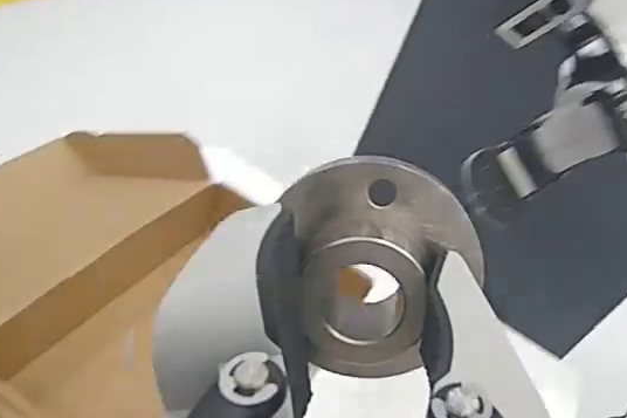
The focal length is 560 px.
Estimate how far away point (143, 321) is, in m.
0.55
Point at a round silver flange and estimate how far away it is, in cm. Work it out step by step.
Position in the image: (358, 213)
Opposite edges: (369, 157), (406, 372)
Size in pixels = √((406 − 369)² + (372 − 157)²) = 218 px
True size ≈ 5.3 cm
Distance = focal length × true size ÷ size in pixels = 560 × 5.3 ÷ 218 = 13.6 cm
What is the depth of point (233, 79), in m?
2.27
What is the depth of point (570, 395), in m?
0.70
